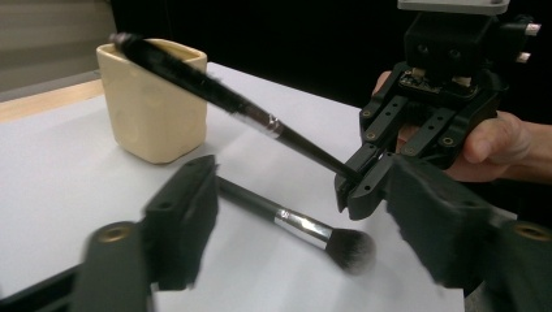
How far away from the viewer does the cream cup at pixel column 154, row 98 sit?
~252 millimetres.

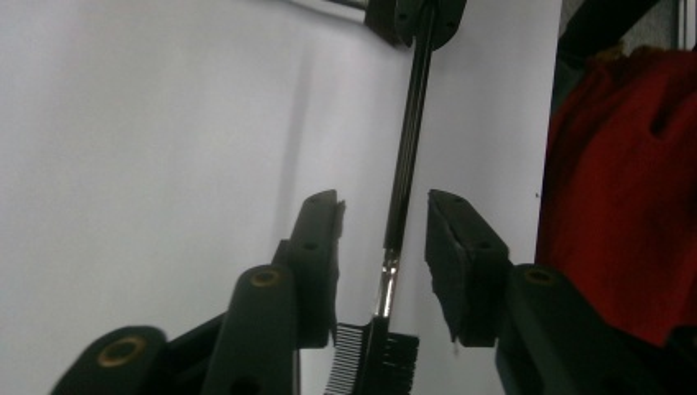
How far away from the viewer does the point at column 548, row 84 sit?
~201 millimetres.

